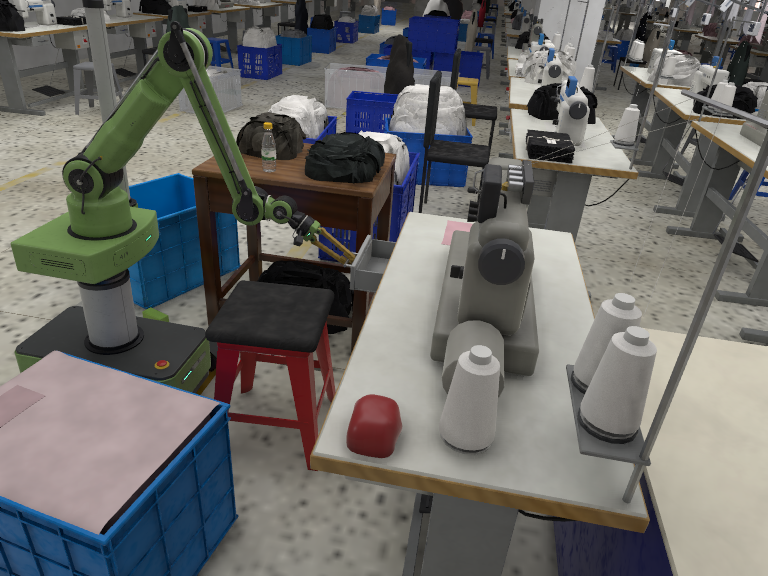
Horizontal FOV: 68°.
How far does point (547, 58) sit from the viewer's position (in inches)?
159.81

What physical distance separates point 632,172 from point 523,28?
23.743ft

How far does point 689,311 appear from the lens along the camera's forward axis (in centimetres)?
301.9

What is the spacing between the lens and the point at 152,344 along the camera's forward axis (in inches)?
80.78

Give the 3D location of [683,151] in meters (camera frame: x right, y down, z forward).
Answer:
(3.059, -1.394, 5.802)

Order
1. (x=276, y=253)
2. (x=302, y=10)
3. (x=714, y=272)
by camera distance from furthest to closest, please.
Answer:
(x=302, y=10)
(x=276, y=253)
(x=714, y=272)

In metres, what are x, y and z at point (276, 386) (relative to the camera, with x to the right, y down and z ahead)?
(-0.428, 0.392, 2.260)

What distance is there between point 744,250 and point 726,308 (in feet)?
2.05

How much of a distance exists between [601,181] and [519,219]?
422.9 centimetres

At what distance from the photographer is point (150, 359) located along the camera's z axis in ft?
6.49

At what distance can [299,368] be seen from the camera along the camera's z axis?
5.729ft

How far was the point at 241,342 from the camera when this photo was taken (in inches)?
66.43

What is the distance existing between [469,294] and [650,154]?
198.61 inches

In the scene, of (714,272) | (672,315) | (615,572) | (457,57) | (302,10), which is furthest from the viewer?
(302,10)

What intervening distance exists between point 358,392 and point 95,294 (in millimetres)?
1202

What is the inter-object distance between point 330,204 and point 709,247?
2888 mm

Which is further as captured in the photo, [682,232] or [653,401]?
[682,232]

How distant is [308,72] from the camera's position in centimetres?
882.6

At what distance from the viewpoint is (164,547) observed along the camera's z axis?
135.2 cm

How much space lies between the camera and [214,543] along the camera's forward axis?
5.288 feet

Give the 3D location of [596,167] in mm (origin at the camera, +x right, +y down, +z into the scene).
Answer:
(976, -553, 2609)

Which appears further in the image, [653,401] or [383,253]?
[383,253]

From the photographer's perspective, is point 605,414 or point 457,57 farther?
point 457,57
